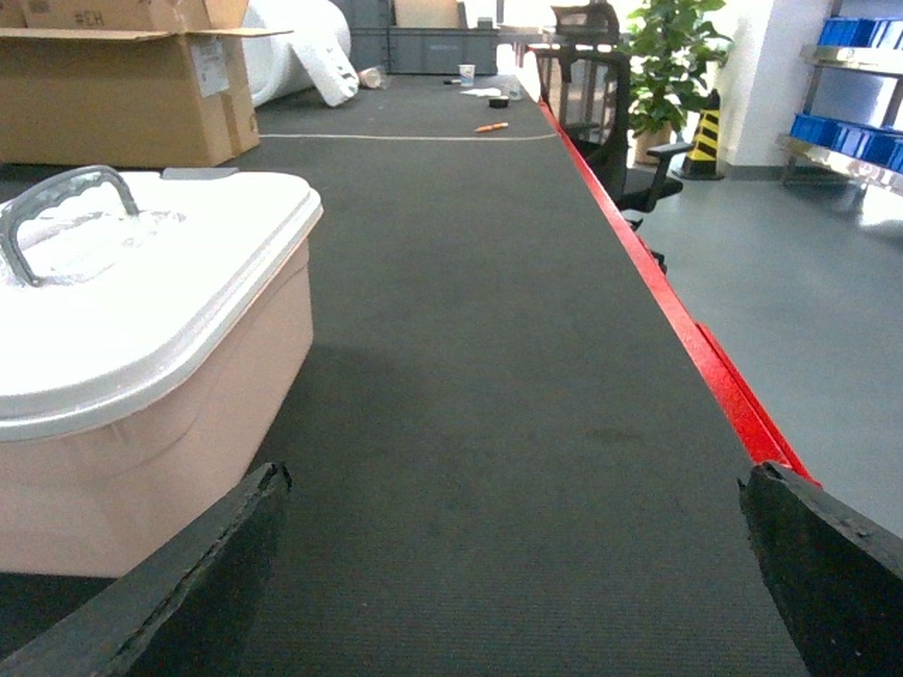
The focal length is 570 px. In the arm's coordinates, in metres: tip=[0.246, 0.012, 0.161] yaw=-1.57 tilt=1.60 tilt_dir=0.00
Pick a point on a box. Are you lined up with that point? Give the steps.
Box: pixel (155, 423)
Where the gripper would land if lowered vertically: below the picture
Offset right in the picture ≈ -0.153 m
Offset up in the picture ≈ 0.136 m
Picture right, in the arm's axes = (cos(yaw), sin(yaw)) = (cos(-1.57), sin(-1.57)) = (0.001, -1.000)
Picture up, in the arm's axes = (-sin(yaw), cos(yaw)) = (1.000, 0.001)
Move = offset right × picture right + offset up × picture up = -0.153 × (0.001, -1.000) + 0.136 × (1.000, 0.001) = (0.136, 0.153) m
Target = tip + move = (0.246, 0.012) + (0.136, 0.153) = (0.382, 0.165) m
Distance to move = √(0.136² + 0.153²) = 0.205 m
Lined up (within 0.02 m)? 0.205 ≥ 0.02, so no
